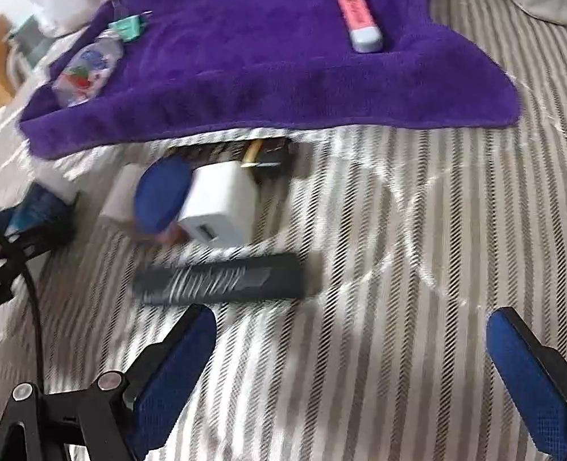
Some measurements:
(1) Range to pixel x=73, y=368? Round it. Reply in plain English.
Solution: Relative to the camera, pixel x=73, y=368 sits at a depth of 0.16 metres.
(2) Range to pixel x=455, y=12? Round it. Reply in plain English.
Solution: Relative to the camera, pixel x=455, y=12 sits at a depth of 0.19 metres.
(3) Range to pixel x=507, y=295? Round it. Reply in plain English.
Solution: Relative to the camera, pixel x=507, y=295 sits at a depth of 0.11 metres.
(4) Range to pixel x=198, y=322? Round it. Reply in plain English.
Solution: Relative to the camera, pixel x=198, y=322 sits at a depth of 0.10 metres.
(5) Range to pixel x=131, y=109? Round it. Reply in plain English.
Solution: Relative to the camera, pixel x=131, y=109 sits at a depth of 0.19 metres.
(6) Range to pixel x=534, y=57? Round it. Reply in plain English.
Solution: Relative to the camera, pixel x=534, y=57 sits at a depth of 0.16 metres.
